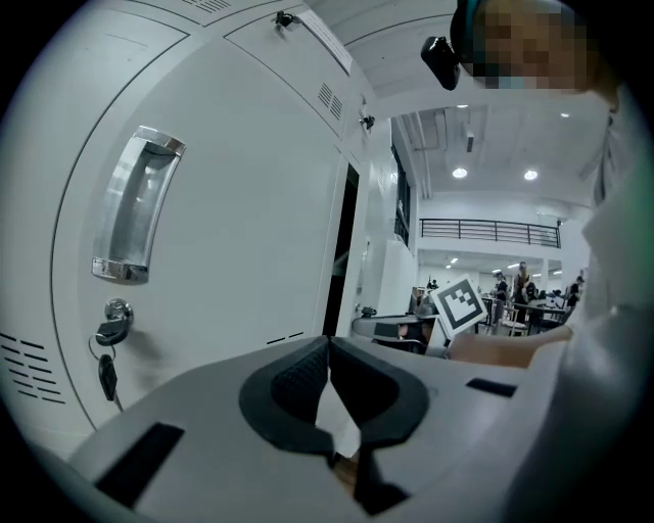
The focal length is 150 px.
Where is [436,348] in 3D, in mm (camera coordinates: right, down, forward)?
(136, 111, 154)

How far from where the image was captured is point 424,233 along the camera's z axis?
552.1 centimetres

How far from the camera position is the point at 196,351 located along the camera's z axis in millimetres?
102

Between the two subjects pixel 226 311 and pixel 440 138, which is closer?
pixel 226 311

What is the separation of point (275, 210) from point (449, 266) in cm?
689.4

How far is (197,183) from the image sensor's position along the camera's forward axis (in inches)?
3.87

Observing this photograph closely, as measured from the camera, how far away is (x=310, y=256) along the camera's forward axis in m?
0.217

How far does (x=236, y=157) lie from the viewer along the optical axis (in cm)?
12.1

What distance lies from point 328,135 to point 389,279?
1.343 feet

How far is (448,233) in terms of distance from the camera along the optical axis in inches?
198.31

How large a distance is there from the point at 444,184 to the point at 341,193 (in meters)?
7.179

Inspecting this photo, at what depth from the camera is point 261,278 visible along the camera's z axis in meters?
0.157

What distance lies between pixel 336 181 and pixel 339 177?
0.049ft

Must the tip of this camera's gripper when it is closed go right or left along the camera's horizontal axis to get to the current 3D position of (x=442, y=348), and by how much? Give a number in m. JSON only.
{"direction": "right", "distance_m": 0.137}

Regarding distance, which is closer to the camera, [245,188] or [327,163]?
[245,188]

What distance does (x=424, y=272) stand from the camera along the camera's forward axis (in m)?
5.628

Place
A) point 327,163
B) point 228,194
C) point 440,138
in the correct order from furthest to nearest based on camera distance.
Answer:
point 440,138 > point 327,163 > point 228,194

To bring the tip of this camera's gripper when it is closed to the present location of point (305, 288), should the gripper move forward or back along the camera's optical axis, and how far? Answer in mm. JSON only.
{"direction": "forward", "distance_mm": 103}

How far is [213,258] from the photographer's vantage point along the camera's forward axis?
11.7 cm

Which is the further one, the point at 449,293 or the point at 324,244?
the point at 324,244

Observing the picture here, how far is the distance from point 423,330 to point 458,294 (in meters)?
0.068

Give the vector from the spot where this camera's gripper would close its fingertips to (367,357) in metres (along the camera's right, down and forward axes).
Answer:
(0.013, -0.003, -0.039)

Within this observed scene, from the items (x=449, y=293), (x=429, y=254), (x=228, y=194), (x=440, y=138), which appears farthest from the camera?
(x=429, y=254)

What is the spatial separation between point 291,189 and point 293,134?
0.265ft

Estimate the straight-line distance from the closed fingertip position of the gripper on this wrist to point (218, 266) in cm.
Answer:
11.6

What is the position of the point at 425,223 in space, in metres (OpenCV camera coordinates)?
(3.925, -1.504, 5.513)

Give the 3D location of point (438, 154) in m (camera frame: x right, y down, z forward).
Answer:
(3.607, -3.445, 3.785)
